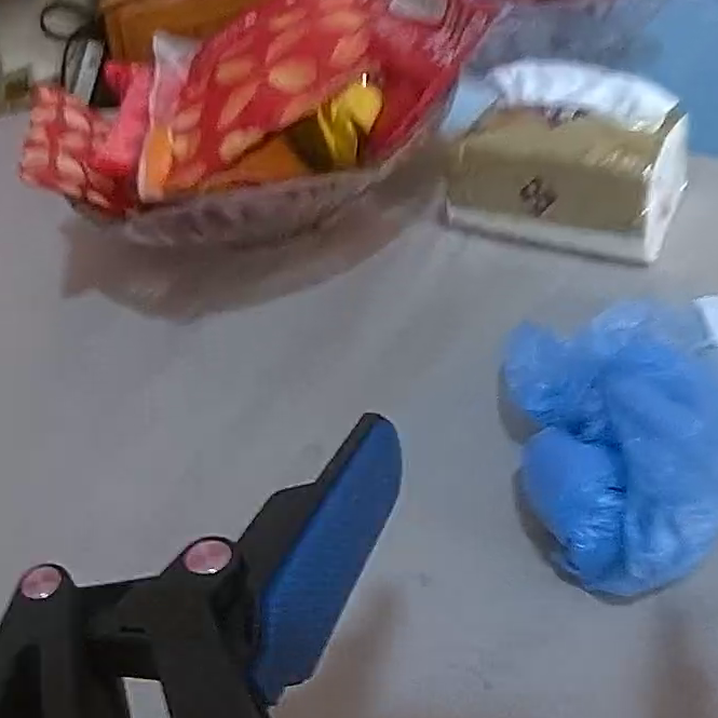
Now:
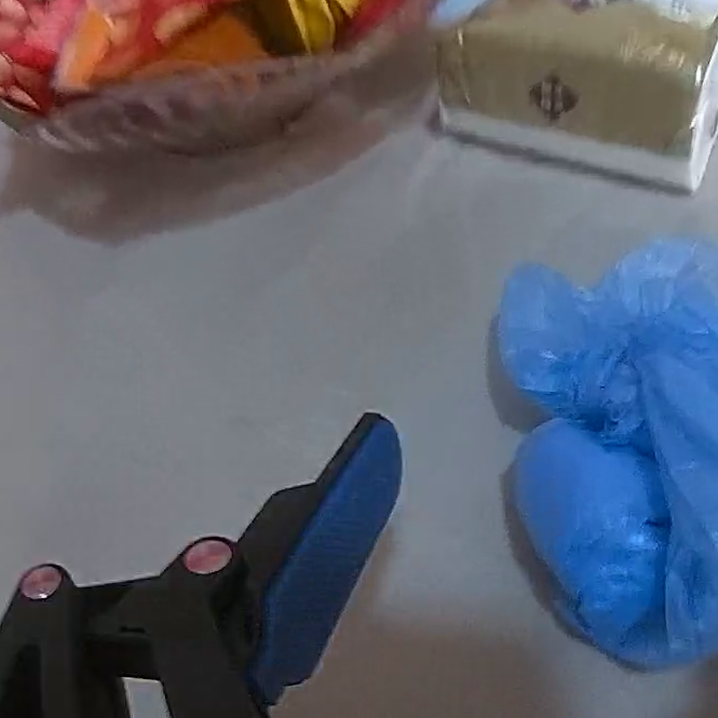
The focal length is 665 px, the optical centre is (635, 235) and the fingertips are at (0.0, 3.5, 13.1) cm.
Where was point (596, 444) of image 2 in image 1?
[577, 440]
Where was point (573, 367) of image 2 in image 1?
[560, 393]
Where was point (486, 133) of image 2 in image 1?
[485, 225]
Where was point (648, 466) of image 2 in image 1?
[614, 452]
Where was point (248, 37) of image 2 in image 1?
[290, 152]
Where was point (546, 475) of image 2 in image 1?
[541, 463]
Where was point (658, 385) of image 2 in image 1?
[617, 395]
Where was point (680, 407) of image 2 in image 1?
[635, 409]
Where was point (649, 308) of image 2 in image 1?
[613, 348]
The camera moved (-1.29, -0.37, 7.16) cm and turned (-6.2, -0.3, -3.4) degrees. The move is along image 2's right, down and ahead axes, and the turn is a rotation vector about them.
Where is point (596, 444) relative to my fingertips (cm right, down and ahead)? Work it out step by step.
Same point in image 1: (577, 440)
Lens distortion: small
Corrected for the turn = (577, 440) rotated by (6.2, 0.3, 3.4) degrees = (572, 360)
Disparity in y = 360 - 444 = -84 px
Pixels from centre = 360 - 235 = 125 px
Depth = (focal length * move down - pixels from centre * move ahead) / disparity = (665 * (-0.37) - 125 * 7.16) / (-84) = (-246.05 - 895) / (-84) = -1141.05 / (-84) = 13.6 cm
Right of the camera = (x - centre x) * depth / focal length = (596 - 635) * 13.6 / 665 = -0.8 cm
Down from the camera = (y - centre y) * depth / focal length = (444 - 235) * 13.6 / 665 = 4.3 cm
Offset = (right, down, depth) - fingertips = (-0.8, 4.3, 13.6) - (0.0, 3.5, 13.1) = (-0.8, 0.8, 0.5) cm
Is that point where the fingertips would close? maybe
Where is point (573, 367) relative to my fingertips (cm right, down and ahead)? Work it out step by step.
Same point in image 1: (560, 393)
Lens distortion: small
Corrected for the turn = (560, 393) rotated by (6.2, 0.3, 3.4) degrees = (558, 314)
Disparity in y = 314 - 367 = -53 px
Pixels from centre = 314 - 235 = 79 px
Depth = (focal length * move down - pixels from centre * move ahead) / disparity = (665 * (-0.37) - 79 * 7.16) / (-53) = (-246.05 - 565.64) / (-53) = -811.69 / (-53) = 15.3 cm
Right of the camera = (x - centre x) * depth / focal length = (573 - 635) * 15.3 / 665 = -1.4 cm
Down from the camera = (y - centre y) * depth / focal length = (367 - 235) * 15.3 / 665 = 3.0 cm
Offset = (right, down, depth) - fingertips = (-1.4, 3.0, 15.3) - (0.0, 3.5, 13.1) = (-1.4, -0.5, 2.2) cm
Is that point where the fingertips would close? no
